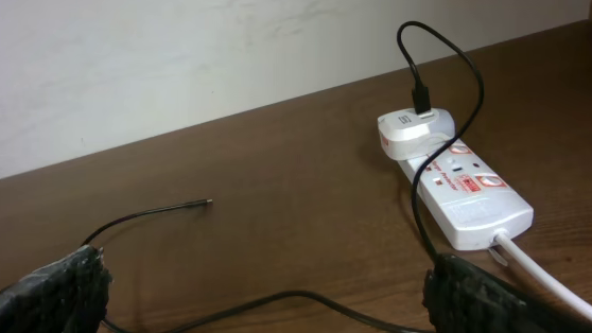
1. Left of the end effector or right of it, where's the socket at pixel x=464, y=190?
It's right for the socket at pixel x=464, y=190.
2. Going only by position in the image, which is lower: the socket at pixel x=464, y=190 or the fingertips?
The fingertips are lower in the image.
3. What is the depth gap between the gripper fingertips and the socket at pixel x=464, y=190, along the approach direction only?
7 inches forward.
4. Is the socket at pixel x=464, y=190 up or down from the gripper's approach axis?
Shift down.
